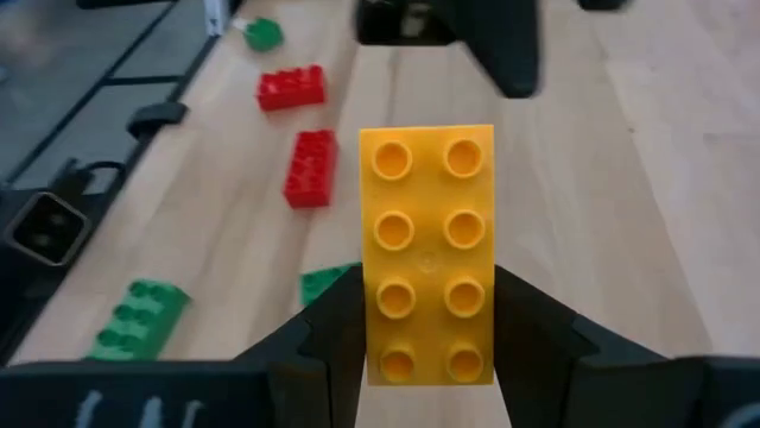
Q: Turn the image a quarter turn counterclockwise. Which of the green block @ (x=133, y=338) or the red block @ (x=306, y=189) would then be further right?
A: the green block
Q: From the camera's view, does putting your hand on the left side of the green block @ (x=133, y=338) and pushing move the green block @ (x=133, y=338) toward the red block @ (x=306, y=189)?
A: yes
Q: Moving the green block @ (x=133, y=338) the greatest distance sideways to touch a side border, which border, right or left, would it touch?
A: right
